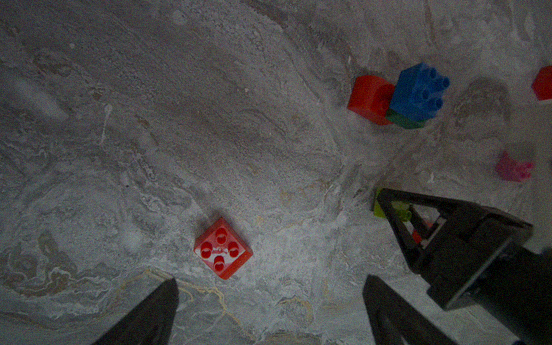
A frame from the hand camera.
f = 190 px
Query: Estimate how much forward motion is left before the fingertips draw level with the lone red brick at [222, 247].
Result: The forward distance from the fingertips along the tool axis to the lone red brick at [222, 247] is 2.3 inches.
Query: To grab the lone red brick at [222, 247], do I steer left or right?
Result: The lateral correction needed for the lone red brick at [222, 247] is to the left.
